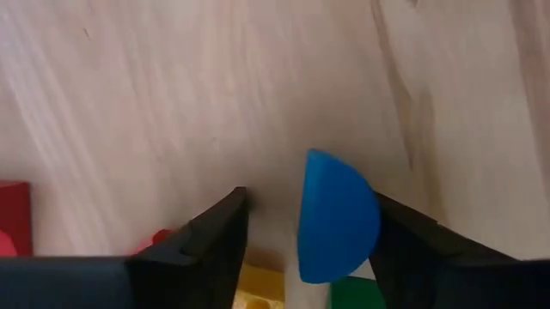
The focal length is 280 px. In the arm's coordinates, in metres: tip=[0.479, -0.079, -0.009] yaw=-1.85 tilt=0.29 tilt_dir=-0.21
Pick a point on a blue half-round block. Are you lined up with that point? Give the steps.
Blue half-round block: at (337, 218)
Spot straight below the gripper: (303, 205)
Error right in the image ≈ 0.007 m
Error up in the image ≈ 0.003 m
Image right, in the arm's axes = (cos(yaw), sin(yaw)) = (cos(-1.85), sin(-1.85)) = (-0.276, -0.961)
Image up, in the arm's axes = (-sin(yaw), cos(yaw)) = (0.961, -0.276)
Move = error right * image right + error up * image up = 0.007 * (-0.276, -0.961) + 0.003 * (0.961, -0.276) = (0.001, -0.008) m
Target = tip + move = (0.479, -0.079) + (0.001, -0.008) = (0.480, -0.087) m
Length of the move = sqrt(0.001^2 + (-0.008)^2) = 0.008 m
Lined up (within 0.02 m)? 0.008 < 0.02, so yes
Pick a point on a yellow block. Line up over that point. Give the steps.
Yellow block: at (259, 287)
Spot straight below the gripper: (303, 205)
Error right in the image ≈ -0.017 m
Error up in the image ≈ -0.025 m
Image right, in the arm's axes = (cos(yaw), sin(yaw)) = (cos(-1.85), sin(-1.85)) = (-0.276, -0.961)
Image up, in the arm's axes = (-sin(yaw), cos(yaw)) = (0.961, -0.276)
Move = error right * image right + error up * image up = -0.017 * (-0.276, -0.961) + (-0.025) * (0.961, -0.276) = (-0.019, 0.023) m
Target = tip + move = (0.479, -0.079) + (-0.019, 0.023) = (0.460, -0.056) m
Length of the move = sqrt((-0.019)^2 + 0.023^2) = 0.030 m
Lined up already (within 0.02 m)? 0.030 >= 0.02, so no
